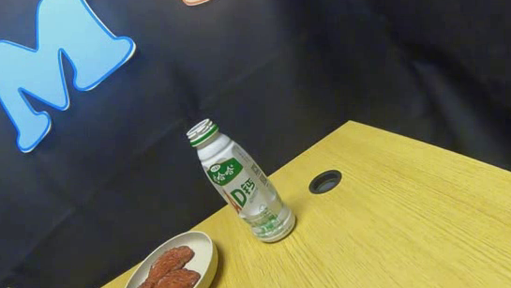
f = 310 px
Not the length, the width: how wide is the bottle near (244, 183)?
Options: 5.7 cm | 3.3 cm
5.7 cm
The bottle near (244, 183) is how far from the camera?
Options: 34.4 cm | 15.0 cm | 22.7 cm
34.4 cm
